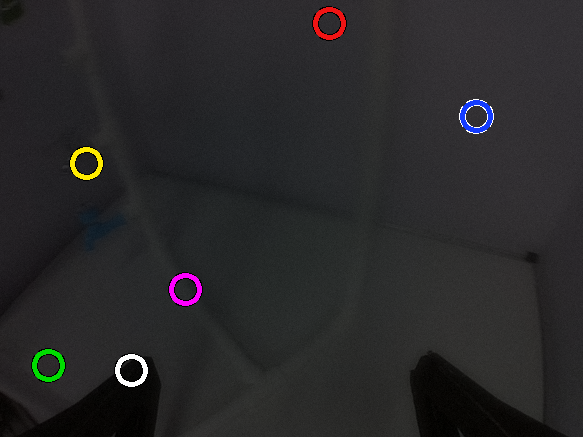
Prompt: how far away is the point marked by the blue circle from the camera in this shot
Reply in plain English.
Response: 496 millimetres.

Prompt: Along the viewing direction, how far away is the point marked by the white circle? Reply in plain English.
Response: 76 millimetres or so.

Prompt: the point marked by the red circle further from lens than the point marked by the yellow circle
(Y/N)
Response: N

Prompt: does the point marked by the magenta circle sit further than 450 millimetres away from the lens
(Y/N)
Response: Y

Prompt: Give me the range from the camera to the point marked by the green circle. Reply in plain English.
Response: 443 millimetres or so.

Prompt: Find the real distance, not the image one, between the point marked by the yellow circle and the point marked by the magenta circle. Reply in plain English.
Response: It's about 472 millimetres.

